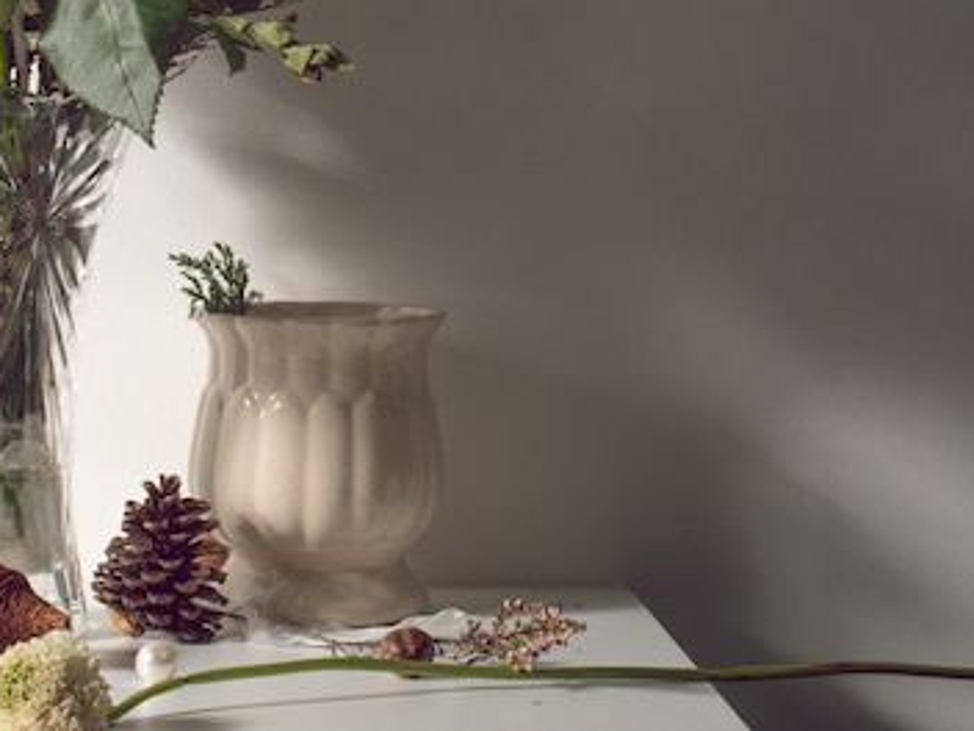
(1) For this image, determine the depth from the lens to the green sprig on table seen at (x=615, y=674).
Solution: 1.24 m
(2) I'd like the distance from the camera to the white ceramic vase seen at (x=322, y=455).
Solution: 1.30 m
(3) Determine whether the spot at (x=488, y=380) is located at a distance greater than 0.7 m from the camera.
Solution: Yes
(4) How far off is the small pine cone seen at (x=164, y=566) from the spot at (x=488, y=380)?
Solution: 0.24 m
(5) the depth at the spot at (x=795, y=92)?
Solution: 1.48 m
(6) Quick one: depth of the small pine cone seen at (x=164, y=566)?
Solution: 1.30 m
